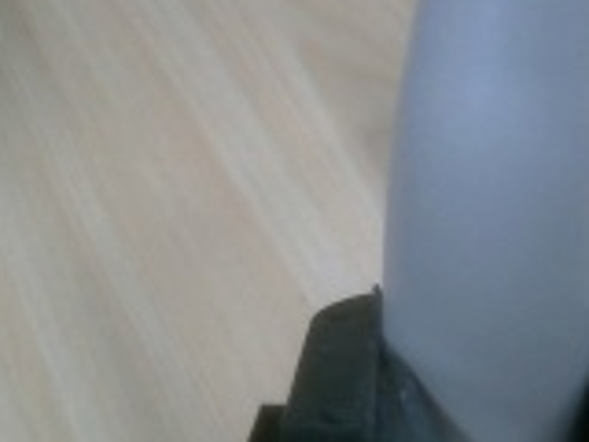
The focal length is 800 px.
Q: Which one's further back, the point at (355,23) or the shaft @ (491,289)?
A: the point at (355,23)
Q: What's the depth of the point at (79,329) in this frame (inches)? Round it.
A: 10 in
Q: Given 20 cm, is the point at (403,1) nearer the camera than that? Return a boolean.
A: false
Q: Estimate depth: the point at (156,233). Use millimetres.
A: 283 mm
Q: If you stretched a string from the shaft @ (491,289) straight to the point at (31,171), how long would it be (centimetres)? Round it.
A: 26 cm
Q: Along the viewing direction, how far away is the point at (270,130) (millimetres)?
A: 306 mm
